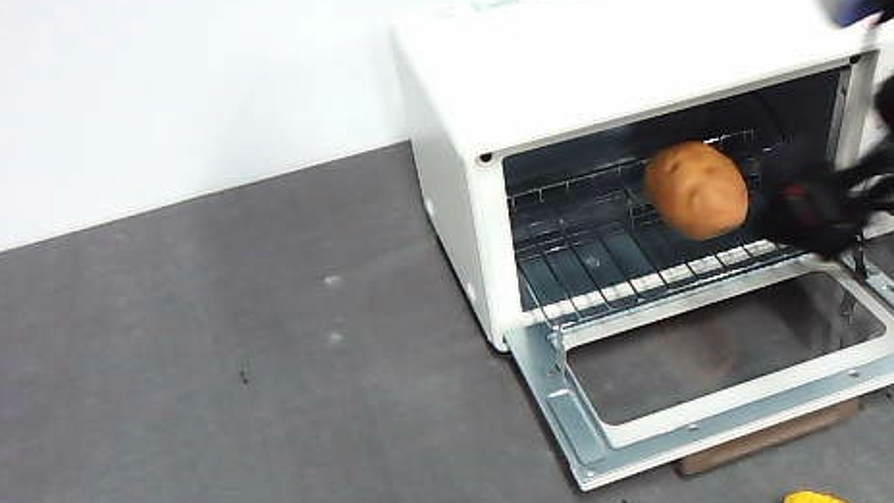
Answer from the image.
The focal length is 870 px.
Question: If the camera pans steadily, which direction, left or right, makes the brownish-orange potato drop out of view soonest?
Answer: Left

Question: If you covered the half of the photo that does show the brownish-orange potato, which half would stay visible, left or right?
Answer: Left

